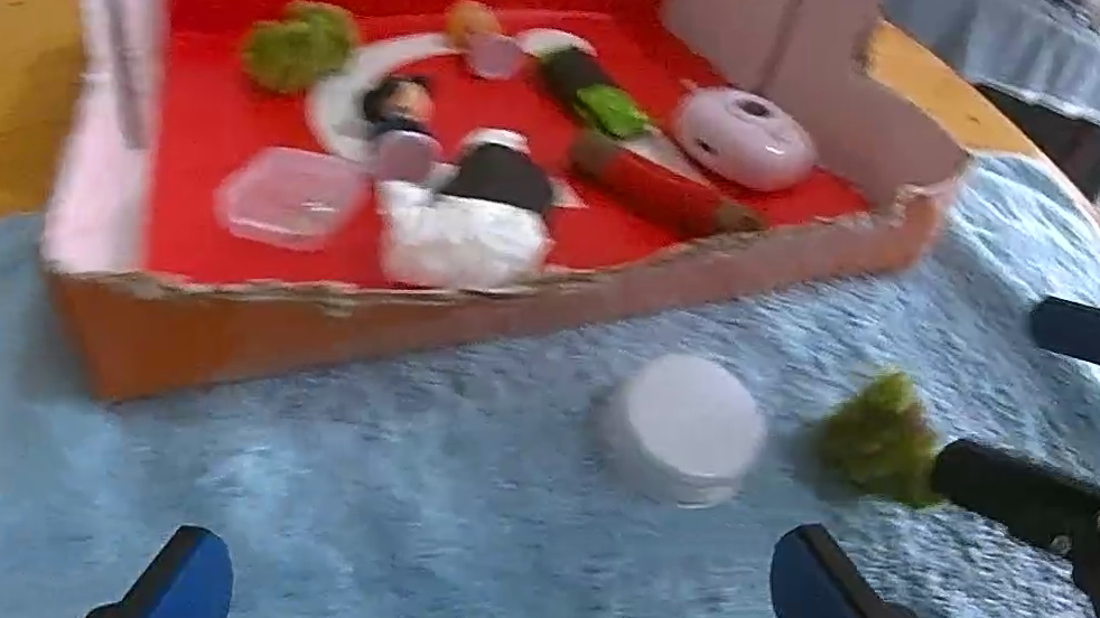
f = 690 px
Q: Reading the scene left to right like a line of text, which comes first, the green plush ball near 292,45 or the red-green stick near 656,179?
A: the green plush ball
Q: To wedge a folded napkin into the gap between the white round lidded jar near 684,431 and the green plush ball near 292,45, which side of the white round lidded jar near 684,431 should it go against, from the camera's view: left or right?
A: left
Q: A vertical line starts at the photo's centre and slides sideways. To reach a side edge without ever crossing the orange cardboard box near 298,336, which way should it slide, left or right?
A: right
